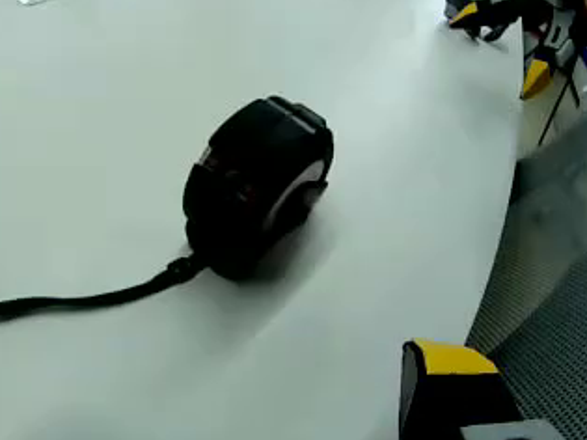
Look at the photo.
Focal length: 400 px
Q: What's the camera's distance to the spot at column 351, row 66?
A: Estimated at 435 millimeters.
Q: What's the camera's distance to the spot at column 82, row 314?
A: Estimated at 177 millimeters.
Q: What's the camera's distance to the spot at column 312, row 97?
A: Estimated at 365 millimeters.
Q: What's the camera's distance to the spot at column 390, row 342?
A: Estimated at 228 millimeters.
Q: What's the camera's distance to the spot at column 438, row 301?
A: Estimated at 258 millimeters.
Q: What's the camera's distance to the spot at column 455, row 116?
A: Estimated at 432 millimeters.
